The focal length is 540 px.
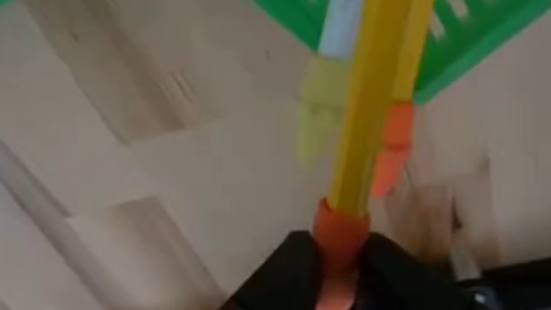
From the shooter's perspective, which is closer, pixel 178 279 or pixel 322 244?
pixel 322 244

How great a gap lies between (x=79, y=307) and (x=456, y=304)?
263 millimetres

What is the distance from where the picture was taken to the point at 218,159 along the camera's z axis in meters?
0.22

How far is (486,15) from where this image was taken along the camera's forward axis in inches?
4.78

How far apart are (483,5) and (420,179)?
114 mm

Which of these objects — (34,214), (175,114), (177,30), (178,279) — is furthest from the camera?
(178,279)

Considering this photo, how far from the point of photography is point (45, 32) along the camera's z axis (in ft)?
0.60

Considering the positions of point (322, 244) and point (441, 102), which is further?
point (441, 102)

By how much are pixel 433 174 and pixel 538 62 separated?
6.1 centimetres

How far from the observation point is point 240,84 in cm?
19.6

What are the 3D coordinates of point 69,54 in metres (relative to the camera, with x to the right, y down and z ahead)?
(-0.071, -0.034, 0.188)

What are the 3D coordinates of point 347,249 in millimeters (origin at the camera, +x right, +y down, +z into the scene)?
(13, 17, 94)

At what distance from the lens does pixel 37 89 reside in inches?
7.80

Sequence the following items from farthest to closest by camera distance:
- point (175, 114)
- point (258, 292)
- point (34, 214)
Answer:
point (34, 214) → point (175, 114) → point (258, 292)

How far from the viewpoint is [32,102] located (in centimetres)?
20.2

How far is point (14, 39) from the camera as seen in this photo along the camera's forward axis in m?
0.18

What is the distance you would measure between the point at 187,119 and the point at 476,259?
0.517ft

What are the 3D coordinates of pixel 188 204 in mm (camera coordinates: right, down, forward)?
(-38, 22, 237)

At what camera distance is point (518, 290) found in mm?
251

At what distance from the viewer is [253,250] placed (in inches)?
10.17

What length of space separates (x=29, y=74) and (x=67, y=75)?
13 mm

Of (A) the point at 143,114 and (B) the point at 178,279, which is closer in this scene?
(A) the point at 143,114

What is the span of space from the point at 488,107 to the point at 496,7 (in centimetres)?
8.8
